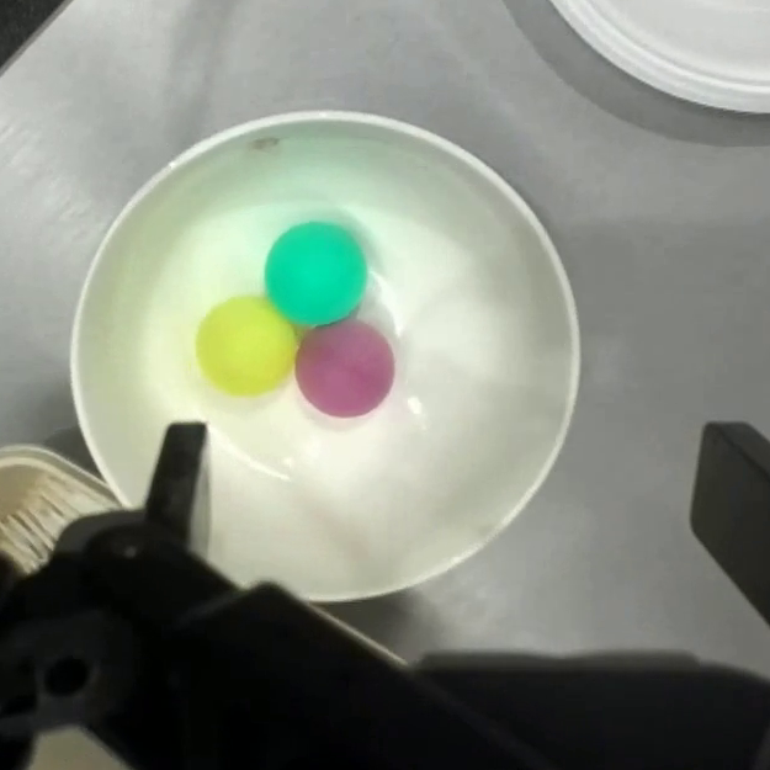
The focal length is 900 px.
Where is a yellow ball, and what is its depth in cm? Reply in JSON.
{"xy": [245, 346], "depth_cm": 34.9}
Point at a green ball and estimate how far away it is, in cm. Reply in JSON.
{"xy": [316, 274], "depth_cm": 32.9}
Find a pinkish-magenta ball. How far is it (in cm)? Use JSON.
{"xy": [345, 368], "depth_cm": 34.3}
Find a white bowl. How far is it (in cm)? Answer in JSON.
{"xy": [490, 259], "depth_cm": 33.0}
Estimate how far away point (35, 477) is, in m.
0.369
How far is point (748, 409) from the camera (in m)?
0.386
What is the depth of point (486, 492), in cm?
33.0
